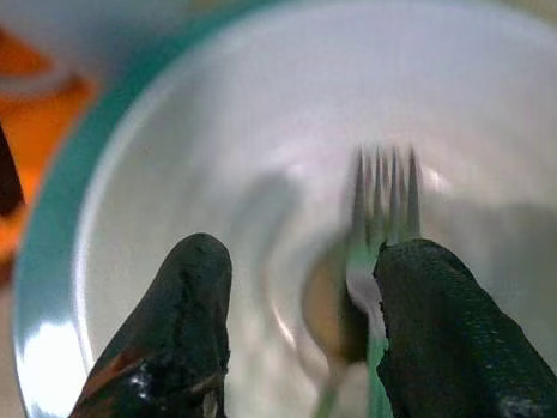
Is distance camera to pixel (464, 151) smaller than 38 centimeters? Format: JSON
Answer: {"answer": true}
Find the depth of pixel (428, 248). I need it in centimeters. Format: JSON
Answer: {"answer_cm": 9.2}
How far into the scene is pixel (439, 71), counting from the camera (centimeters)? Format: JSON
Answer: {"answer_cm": 14.5}
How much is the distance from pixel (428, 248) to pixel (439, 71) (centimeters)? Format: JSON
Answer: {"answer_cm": 7.4}
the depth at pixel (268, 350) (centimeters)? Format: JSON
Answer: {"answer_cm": 16.2}
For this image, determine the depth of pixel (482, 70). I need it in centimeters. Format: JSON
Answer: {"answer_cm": 14.1}
